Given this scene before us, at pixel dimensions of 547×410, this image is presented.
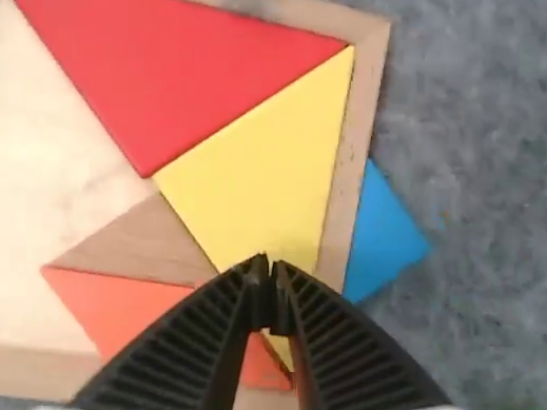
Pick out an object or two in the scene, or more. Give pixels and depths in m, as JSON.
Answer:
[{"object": "wooden tray", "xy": [369, 90], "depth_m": 0.136}, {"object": "yellow triangle", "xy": [266, 175], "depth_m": 0.133}, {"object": "red triangle", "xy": [160, 69], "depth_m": 0.128}]

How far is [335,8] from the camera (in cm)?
13.4

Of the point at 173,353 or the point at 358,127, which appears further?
the point at 358,127

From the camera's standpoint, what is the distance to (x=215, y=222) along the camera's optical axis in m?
0.131

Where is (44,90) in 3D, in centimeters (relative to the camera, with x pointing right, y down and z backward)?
(-6.2, -3.1, -13.4)

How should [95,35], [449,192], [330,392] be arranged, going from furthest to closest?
[449,192], [95,35], [330,392]

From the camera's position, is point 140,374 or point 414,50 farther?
point 414,50

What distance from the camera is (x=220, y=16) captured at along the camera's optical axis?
13.0 centimetres

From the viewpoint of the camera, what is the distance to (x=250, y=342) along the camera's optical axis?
0.436 feet

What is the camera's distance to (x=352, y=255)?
0.451 ft

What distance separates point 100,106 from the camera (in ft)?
0.416

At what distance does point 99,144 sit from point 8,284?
4.4 centimetres

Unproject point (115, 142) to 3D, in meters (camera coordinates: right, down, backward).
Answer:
(-0.041, -0.016, -0.128)

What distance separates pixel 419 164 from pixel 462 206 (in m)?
0.019

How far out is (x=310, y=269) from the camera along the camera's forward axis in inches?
5.32

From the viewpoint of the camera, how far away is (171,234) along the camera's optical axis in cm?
13.0

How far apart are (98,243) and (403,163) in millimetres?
91

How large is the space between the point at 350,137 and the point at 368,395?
7.5 centimetres
